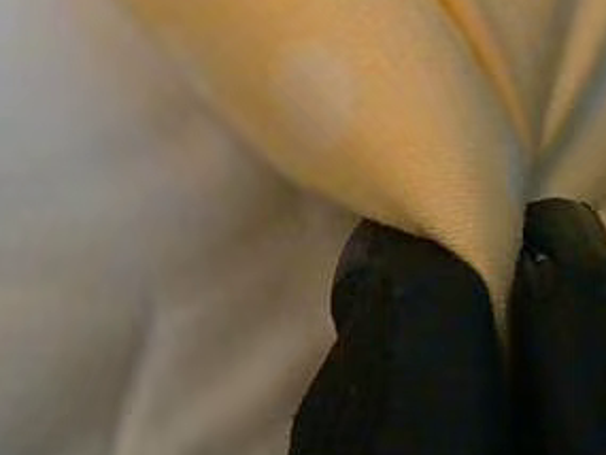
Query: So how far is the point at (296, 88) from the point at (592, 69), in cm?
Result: I get 3.7 centimeters.
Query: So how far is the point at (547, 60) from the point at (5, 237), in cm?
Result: I get 11.0 centimeters.
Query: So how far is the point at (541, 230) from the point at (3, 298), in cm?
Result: I get 11.9 centimeters.
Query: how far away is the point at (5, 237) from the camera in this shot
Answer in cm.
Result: The depth is 16.3 centimeters.
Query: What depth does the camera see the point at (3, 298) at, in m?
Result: It's about 0.166 meters away.
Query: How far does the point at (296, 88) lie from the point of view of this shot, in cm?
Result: 7.7 centimeters.
